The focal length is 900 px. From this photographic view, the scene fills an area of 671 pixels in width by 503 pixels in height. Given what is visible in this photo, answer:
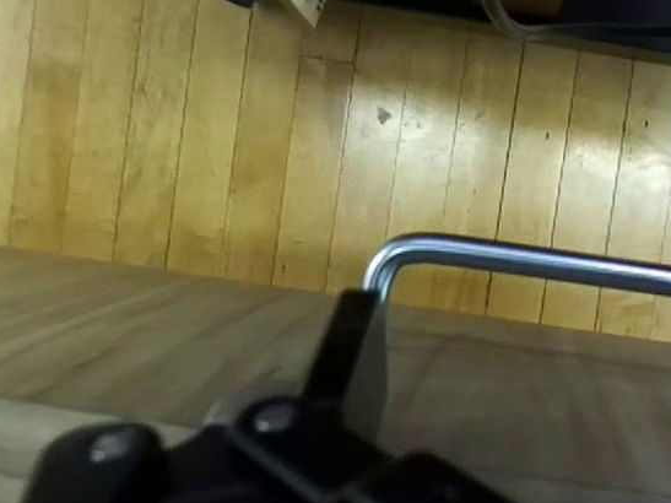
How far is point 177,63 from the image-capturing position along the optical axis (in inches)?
38.25

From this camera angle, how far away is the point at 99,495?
0.101 metres

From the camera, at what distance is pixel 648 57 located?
0.865 metres

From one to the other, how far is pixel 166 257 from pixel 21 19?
0.968ft

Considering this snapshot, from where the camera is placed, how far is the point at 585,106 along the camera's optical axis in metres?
0.908

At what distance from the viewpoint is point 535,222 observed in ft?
3.039

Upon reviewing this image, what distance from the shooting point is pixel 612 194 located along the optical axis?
911 millimetres

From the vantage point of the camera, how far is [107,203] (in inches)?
39.25

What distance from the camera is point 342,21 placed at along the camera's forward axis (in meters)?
0.940

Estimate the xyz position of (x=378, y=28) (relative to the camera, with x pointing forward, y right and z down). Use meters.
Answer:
(0.935, 0.046, -0.234)

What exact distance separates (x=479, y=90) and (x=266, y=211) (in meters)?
0.259

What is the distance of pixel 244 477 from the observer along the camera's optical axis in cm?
11.0

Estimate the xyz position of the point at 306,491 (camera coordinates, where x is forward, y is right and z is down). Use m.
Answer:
(0.099, -0.003, 0.026)

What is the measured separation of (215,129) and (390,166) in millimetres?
190

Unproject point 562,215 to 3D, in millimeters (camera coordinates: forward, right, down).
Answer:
(921, 239, -38)

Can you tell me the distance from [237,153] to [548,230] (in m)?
0.340

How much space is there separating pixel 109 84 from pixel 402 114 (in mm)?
314

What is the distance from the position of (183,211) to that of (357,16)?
10.95 inches
